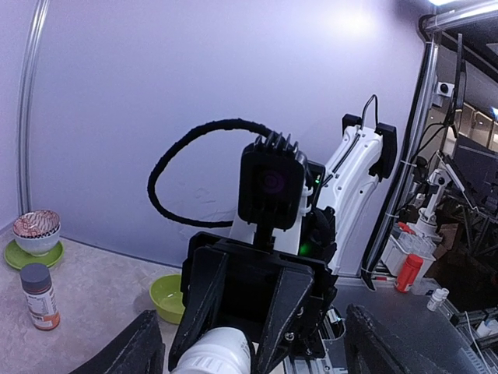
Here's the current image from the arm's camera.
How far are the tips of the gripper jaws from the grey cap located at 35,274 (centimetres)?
~40 centimetres

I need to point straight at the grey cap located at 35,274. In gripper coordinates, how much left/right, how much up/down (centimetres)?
32 centimetres to the left / 17 centimetres down

